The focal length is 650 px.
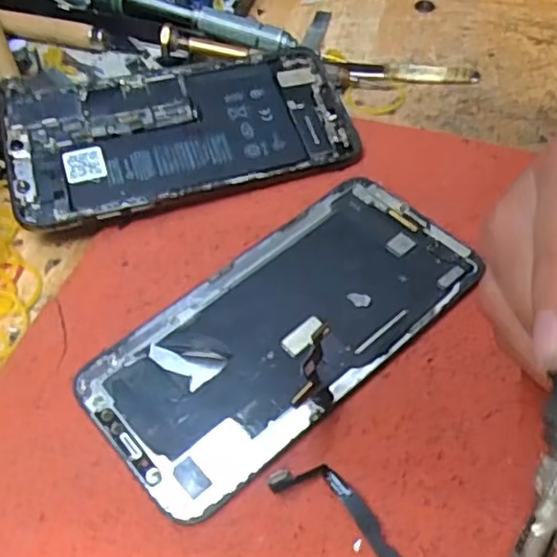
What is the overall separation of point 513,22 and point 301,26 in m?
0.110

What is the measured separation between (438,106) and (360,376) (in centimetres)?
15.1

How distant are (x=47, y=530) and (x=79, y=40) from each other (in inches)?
9.44

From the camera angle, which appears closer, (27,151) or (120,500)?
(120,500)

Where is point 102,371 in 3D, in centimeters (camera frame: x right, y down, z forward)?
(-5.9, 3.1, 21.7)

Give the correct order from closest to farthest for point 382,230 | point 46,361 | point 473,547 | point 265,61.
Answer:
point 473,547 → point 46,361 → point 382,230 → point 265,61

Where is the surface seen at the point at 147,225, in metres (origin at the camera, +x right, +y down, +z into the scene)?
(-0.052, -0.021, 0.258)

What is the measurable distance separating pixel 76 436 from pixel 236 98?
157mm

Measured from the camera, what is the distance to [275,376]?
213 millimetres

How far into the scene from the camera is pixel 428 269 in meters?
0.235

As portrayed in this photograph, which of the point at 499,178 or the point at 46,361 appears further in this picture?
the point at 499,178

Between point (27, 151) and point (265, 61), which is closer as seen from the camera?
point (27, 151)

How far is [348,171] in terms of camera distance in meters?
0.269

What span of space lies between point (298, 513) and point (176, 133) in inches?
6.30

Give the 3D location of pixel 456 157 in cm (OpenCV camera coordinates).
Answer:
(7.5, -5.1, 27.2)

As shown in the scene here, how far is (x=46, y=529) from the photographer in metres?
0.188

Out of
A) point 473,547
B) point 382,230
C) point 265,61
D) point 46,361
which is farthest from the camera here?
point 265,61

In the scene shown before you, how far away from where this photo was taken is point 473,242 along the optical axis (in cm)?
24.4

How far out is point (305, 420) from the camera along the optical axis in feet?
0.668

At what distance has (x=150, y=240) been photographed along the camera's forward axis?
0.253 metres

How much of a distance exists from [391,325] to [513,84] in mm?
155

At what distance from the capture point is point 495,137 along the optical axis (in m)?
0.288

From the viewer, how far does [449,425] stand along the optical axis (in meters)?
0.203
